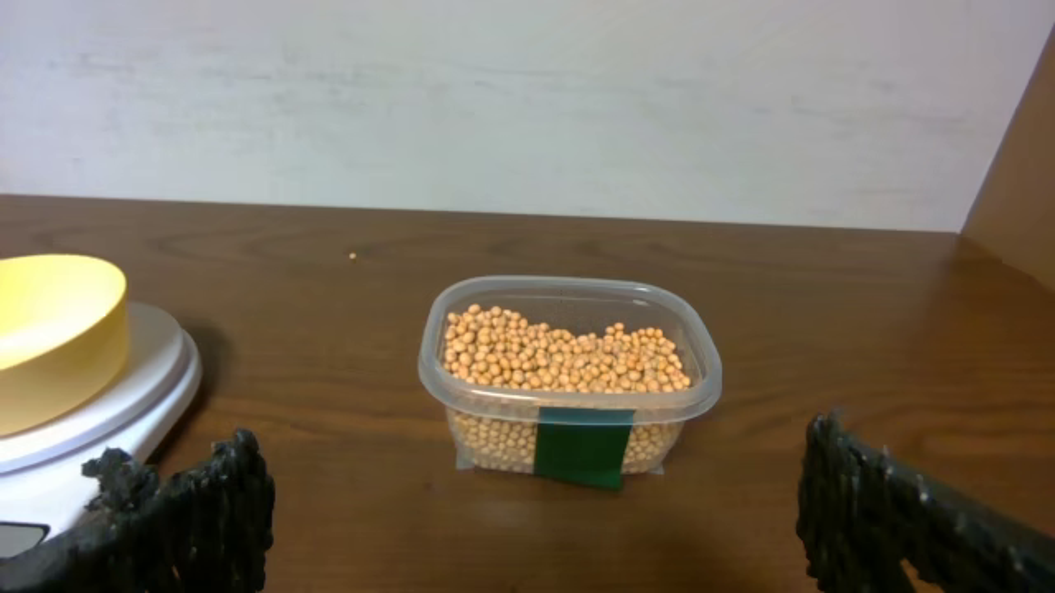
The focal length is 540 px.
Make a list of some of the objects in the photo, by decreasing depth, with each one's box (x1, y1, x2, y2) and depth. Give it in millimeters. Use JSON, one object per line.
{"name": "yellow bowl", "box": [0, 255, 129, 437], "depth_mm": 317}
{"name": "clear plastic container", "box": [419, 277, 722, 474], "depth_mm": 265}
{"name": "white kitchen scale", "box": [0, 303, 201, 560], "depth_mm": 248}

